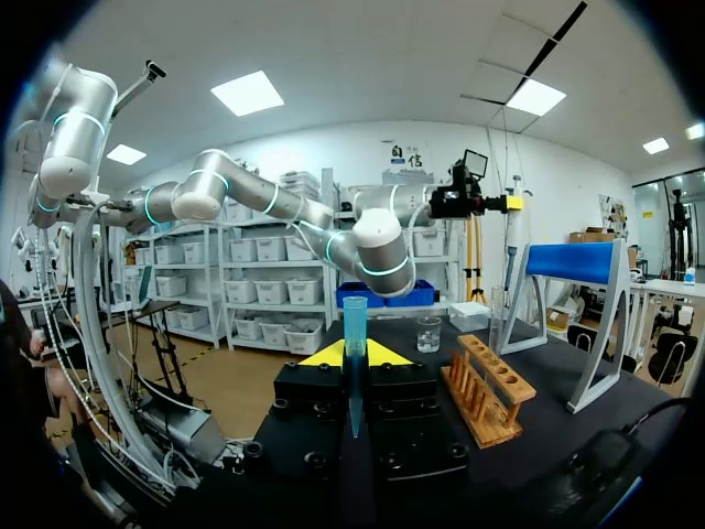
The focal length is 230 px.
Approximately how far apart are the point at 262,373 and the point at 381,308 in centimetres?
120.1

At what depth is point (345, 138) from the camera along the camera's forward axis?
2563 millimetres

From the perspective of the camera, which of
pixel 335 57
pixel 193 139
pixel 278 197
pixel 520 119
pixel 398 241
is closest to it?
pixel 398 241

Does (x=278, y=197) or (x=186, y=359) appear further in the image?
(x=186, y=359)

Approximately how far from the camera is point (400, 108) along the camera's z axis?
2.249 m

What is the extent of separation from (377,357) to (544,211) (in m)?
3.483

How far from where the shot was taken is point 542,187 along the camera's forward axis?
236.9 cm

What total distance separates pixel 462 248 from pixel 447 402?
1.802m

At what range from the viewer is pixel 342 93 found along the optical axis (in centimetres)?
196.5

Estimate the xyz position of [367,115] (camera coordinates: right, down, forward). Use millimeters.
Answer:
(120, -1694, 2406)

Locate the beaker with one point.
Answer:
(429,334)

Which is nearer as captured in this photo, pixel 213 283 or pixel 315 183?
pixel 315 183

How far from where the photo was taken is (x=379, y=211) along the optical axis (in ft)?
1.562

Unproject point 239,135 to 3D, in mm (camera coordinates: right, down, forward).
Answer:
(-1587, -1648, 2531)

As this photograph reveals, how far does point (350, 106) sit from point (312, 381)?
2755 mm

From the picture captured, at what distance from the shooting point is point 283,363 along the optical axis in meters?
1.944

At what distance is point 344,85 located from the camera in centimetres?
184.0

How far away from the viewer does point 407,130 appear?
8.204 ft
